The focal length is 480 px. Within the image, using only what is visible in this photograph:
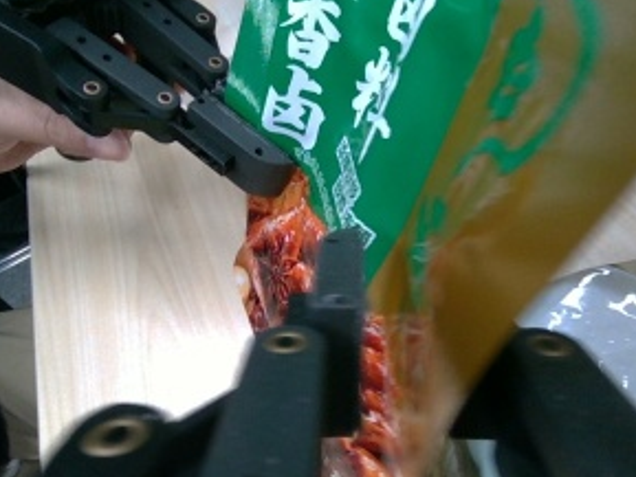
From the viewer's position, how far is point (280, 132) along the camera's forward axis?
0.163 metres

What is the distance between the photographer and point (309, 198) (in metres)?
0.161

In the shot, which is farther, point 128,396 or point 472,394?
point 128,396

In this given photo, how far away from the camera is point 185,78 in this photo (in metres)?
0.192

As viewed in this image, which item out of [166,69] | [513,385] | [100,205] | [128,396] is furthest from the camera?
[100,205]

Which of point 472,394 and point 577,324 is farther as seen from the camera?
point 577,324

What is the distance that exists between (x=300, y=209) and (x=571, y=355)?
4.32 inches

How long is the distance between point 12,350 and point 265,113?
324 millimetres

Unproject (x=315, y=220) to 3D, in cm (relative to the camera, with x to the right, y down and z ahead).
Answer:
(0.0, -0.6, 15.8)

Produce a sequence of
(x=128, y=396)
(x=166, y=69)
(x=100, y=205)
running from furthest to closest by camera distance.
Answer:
(x=100, y=205) → (x=128, y=396) → (x=166, y=69)

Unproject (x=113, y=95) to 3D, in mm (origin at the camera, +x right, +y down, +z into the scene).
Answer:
(-69, -48, 164)

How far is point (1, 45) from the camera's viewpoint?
0.158 meters

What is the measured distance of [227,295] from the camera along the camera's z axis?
24.8cm

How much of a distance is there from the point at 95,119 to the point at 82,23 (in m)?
0.045

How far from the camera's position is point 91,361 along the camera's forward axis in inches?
9.89

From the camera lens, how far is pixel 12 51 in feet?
0.519

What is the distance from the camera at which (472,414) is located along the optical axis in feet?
0.244

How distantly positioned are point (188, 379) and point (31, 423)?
0.644ft

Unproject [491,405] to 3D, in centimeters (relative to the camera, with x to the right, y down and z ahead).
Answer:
(2.7, 2.6, 7.2)

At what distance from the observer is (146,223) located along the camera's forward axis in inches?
11.63

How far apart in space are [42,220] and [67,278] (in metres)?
0.061
